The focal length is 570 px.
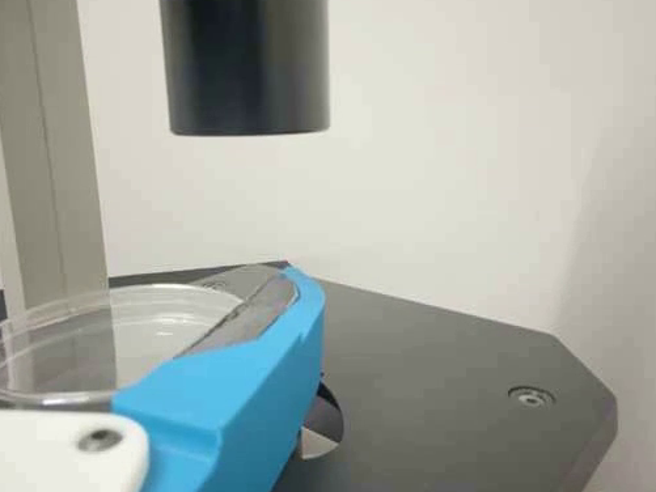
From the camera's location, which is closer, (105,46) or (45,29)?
(45,29)

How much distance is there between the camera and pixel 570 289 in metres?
0.480

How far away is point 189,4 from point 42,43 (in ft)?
0.437

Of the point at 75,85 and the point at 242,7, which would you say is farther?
the point at 75,85

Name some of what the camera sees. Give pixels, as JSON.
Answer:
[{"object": "dish", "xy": [88, 336]}, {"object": "stage", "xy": [440, 403]}]

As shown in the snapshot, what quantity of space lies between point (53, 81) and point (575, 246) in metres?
0.404

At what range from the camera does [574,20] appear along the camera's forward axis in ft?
1.483

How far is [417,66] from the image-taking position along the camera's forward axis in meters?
0.529

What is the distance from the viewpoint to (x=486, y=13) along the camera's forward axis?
19.27 inches

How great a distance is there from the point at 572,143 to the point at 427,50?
154mm

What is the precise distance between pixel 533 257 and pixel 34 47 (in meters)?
0.410

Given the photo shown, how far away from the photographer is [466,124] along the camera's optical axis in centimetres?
51.3

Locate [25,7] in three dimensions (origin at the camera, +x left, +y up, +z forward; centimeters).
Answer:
(11.8, 9.4, 21.9)

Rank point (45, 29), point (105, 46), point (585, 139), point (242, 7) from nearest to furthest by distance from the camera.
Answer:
point (242, 7)
point (45, 29)
point (585, 139)
point (105, 46)

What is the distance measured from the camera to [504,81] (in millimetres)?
489

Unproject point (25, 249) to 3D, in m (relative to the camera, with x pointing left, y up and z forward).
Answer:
(0.129, -0.001, 0.240)

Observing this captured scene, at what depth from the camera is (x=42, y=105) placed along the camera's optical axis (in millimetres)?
233

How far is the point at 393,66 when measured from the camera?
1.777 ft
